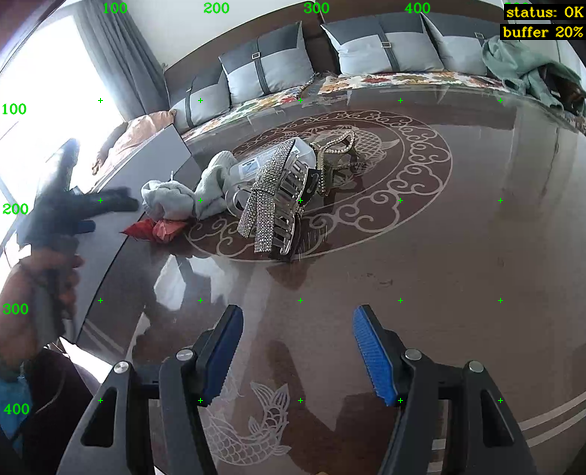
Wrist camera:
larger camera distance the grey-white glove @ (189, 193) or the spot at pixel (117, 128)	The spot at pixel (117, 128).
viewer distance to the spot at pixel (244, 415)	10 cm.
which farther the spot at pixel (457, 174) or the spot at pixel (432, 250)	The spot at pixel (457, 174).
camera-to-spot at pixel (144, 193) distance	23 cm.
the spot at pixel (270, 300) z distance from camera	15 cm.
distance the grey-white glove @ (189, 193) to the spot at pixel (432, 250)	24 cm.
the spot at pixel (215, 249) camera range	21 cm.
